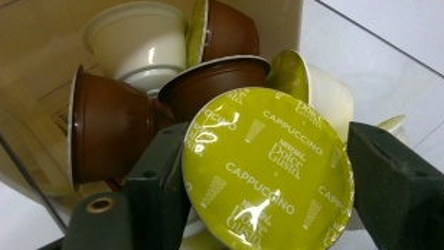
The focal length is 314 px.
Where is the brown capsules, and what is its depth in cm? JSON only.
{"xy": [108, 126], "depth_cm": 11.2}
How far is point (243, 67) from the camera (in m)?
0.124
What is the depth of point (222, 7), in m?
0.143
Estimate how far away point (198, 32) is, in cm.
14.0
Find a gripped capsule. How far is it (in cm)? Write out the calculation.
Pixel: (269, 175)
Edge pixels: (201, 219), (334, 131)
Size in the image = √((334 - 201)² + (219 - 131)²) = 159 px
Real size ≈ 4.5 cm
Depth = focal length · real size / size in the image = 314 · 4.5 / 159 = 8.9 cm
